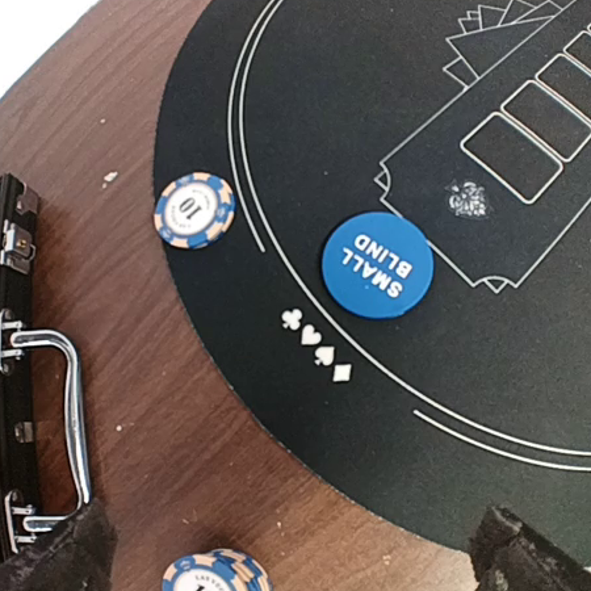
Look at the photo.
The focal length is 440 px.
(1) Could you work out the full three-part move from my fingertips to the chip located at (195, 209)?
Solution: 1.9 inches to the left, then 1.8 inches up, then 5.7 inches forward
